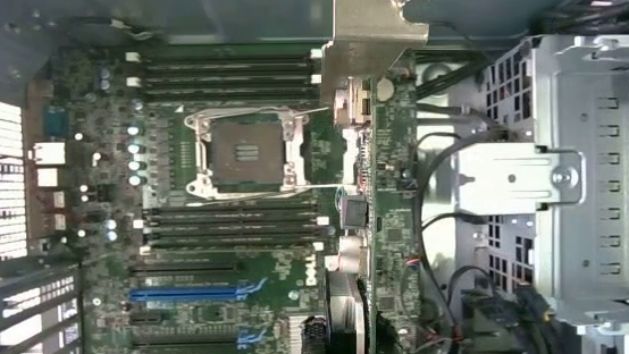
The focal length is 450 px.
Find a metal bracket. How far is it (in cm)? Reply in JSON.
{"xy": [503, 177], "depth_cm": 30.0}
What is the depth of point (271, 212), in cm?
37.4
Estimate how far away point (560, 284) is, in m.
0.305
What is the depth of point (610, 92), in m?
0.301
